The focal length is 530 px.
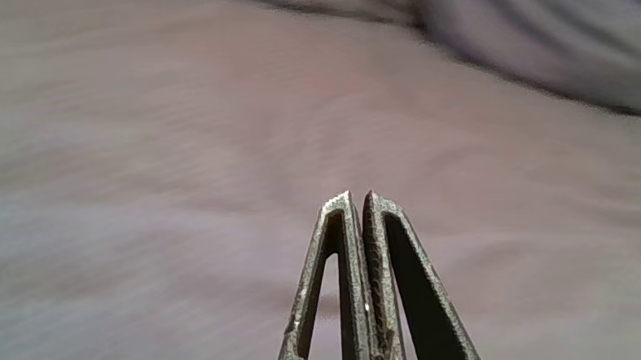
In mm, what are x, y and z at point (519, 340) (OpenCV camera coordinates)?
(95, 77, 246)

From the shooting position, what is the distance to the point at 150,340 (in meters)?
0.210

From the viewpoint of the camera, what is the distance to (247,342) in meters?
0.219

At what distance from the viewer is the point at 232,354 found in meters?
0.212

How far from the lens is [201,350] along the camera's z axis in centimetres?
21.1

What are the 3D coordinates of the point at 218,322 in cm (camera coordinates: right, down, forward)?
(-4.5, 6.3, 22.5)

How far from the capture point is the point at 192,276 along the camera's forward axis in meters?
0.244

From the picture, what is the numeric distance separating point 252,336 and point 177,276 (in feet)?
0.159

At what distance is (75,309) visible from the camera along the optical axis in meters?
0.217

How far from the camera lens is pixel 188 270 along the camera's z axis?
0.247 metres

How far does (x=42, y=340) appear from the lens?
0.661ft

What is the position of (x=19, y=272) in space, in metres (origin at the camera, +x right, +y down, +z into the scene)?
(-0.135, 0.041, 0.227)

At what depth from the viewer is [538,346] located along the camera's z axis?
24.5 centimetres
